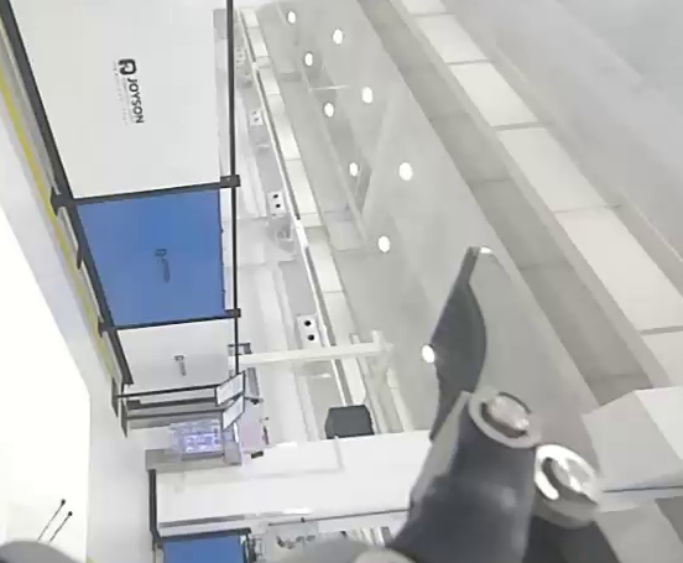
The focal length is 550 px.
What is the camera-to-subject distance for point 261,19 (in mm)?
5839

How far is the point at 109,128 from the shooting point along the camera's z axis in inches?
71.79

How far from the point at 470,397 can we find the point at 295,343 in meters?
4.923

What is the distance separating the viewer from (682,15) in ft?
11.154

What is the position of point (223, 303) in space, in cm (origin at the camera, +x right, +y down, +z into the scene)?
(-63.5, 11.3, 287.2)

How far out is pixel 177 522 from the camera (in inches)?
132.71

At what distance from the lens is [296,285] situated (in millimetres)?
5279

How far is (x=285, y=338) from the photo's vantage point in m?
4.946

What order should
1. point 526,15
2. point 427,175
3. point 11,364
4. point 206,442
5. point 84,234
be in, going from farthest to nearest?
point 427,175, point 526,15, point 206,442, point 84,234, point 11,364

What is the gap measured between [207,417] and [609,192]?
2926mm

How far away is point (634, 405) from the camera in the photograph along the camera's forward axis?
130.09 inches

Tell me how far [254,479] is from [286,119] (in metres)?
3.793

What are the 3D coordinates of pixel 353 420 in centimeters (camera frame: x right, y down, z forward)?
(-0.9, 88.3, 405.6)

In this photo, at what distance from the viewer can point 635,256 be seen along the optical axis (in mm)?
3916

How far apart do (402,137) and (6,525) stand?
16.337ft

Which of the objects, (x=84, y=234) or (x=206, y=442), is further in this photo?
(x=206, y=442)

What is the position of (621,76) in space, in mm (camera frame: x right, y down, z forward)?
(1580, -1287, 3817)

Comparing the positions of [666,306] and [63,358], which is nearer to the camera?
[63,358]

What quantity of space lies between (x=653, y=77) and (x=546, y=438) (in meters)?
4.101

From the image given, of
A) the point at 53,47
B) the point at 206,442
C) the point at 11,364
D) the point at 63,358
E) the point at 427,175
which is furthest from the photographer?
the point at 427,175

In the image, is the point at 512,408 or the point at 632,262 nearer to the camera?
the point at 512,408

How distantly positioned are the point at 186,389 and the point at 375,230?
274.9cm

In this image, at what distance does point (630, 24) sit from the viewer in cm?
364.8
